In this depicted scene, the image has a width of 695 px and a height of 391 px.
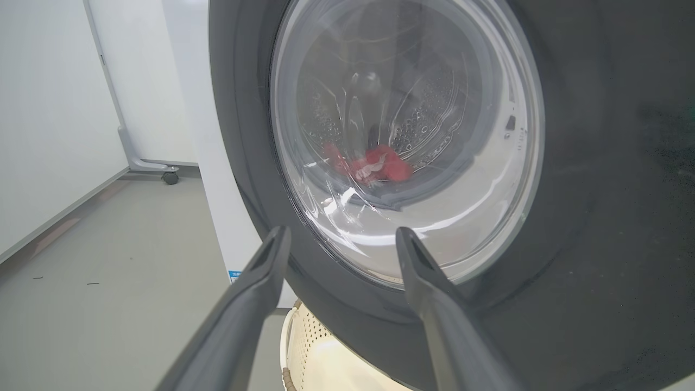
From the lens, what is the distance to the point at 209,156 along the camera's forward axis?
387mm

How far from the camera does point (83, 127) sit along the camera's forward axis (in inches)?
30.57

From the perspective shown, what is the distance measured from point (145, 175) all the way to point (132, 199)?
0.484ft

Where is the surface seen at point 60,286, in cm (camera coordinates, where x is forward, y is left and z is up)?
(59.9, 68.6, -22.1)

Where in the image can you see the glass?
(374, 163)

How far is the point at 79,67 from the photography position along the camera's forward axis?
0.742 metres

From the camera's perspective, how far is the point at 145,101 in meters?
0.893

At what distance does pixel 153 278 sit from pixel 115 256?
6.37 inches

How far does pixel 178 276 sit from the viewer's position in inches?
25.80

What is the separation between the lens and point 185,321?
0.551m

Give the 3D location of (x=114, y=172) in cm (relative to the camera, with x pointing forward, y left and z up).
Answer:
(92.0, 83.0, 7.5)

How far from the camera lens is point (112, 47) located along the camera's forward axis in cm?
79.7

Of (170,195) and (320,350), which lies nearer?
(320,350)

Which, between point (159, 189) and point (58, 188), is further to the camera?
point (159, 189)

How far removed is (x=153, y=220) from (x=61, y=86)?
0.456 m

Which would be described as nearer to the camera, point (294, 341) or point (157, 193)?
point (294, 341)

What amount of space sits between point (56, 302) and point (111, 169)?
20.24 inches

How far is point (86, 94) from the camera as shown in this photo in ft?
2.536
